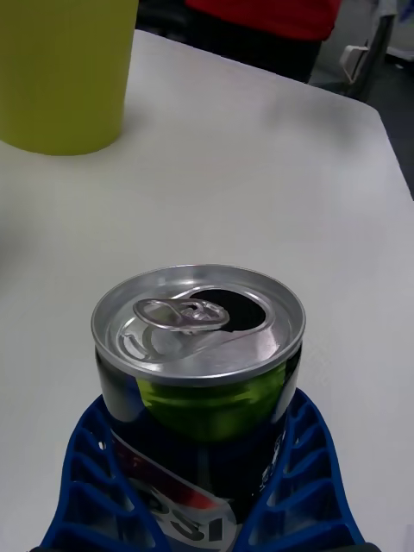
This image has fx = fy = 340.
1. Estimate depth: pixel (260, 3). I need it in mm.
It's 812 millimetres away.
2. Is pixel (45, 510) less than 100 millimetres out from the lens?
no
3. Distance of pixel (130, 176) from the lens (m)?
Close to 0.38 metres.
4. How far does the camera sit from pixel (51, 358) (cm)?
The depth is 23 centimetres.
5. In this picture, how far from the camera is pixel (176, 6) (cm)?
About 214 centimetres from the camera.
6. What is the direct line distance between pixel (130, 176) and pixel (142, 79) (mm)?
Straight line: 296 millimetres.
